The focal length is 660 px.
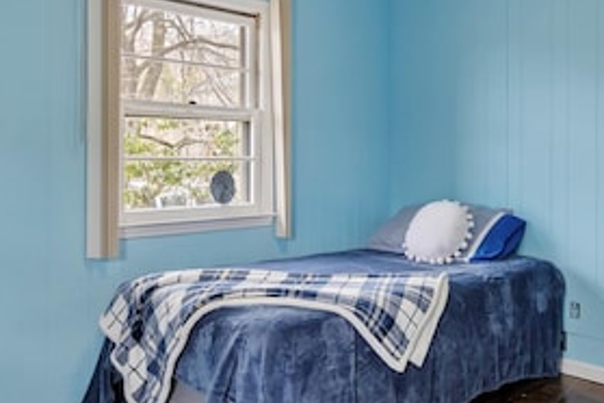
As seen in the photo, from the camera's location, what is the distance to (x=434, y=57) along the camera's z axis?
164 inches

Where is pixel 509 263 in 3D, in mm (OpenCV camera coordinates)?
(1111, 333, 3405)

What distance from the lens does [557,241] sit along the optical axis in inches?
139

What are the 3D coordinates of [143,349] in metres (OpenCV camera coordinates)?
(-0.61, 0.59, 2.92)

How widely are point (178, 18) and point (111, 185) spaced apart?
3.20 feet

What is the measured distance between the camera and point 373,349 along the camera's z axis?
2538mm

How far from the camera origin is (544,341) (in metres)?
3.41

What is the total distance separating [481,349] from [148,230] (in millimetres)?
1699

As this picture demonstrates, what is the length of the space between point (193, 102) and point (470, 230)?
165cm

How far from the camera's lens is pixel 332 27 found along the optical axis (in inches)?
164

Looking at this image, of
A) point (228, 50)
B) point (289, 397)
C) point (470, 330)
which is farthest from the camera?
point (228, 50)

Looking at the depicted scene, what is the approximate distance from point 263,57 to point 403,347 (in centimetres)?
197

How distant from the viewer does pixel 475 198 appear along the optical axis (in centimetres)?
395

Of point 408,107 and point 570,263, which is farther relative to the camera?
point 408,107

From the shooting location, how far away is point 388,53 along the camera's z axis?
14.7 feet

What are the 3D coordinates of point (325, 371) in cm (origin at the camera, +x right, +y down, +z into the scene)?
(10, 59, 242)

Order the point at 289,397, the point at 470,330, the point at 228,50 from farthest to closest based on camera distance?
1. the point at 228,50
2. the point at 470,330
3. the point at 289,397

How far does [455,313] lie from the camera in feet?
9.63

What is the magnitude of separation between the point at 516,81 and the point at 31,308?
268 cm

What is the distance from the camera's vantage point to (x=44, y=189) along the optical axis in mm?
3117

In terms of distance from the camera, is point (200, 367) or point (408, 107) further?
point (408, 107)

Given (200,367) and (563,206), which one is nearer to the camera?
(200,367)

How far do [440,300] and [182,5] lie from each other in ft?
6.65
